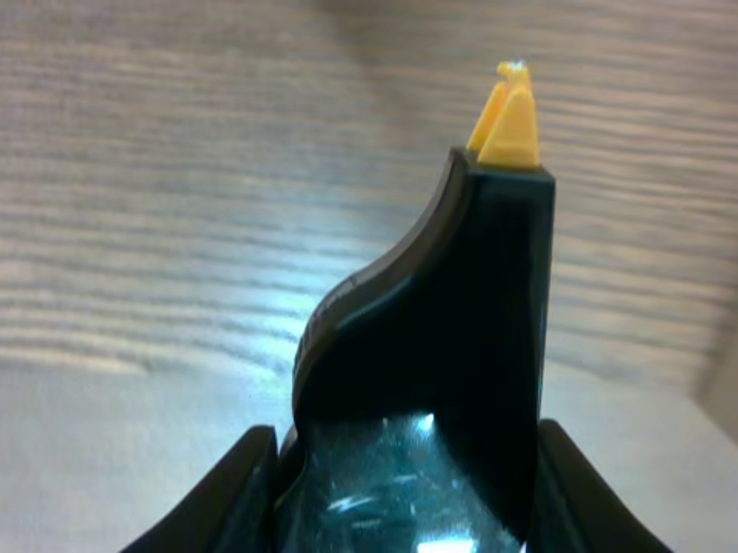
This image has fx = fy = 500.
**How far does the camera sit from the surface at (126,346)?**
Approx. 0.238 m

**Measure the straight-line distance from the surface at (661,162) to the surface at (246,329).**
Approx. 0.199 m

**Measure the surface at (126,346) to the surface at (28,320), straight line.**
Approx. 0.045 m

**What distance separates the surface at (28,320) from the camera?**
Approx. 0.233 m

